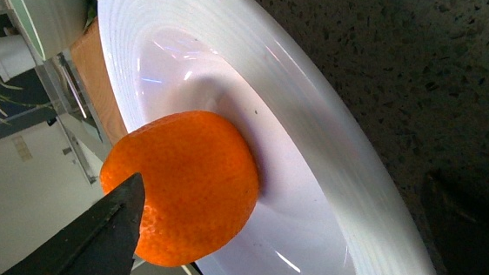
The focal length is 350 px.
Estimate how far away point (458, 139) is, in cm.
8.4
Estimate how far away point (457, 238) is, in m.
0.087
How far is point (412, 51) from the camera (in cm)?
8.4
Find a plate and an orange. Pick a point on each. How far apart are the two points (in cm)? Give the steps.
Plate: pixel (329, 239), depth ~ 14.1 cm
Orange: pixel (193, 160), depth ~ 14.4 cm
Offset across the image ~ 6.4 cm
Depth offset = 14.4 - 14.1 = 0.3 cm
Total distance = sqrt(offset across the image**2 + depth offset**2) = sqrt(6.4**2 + 0.3**2) = 6.4 cm
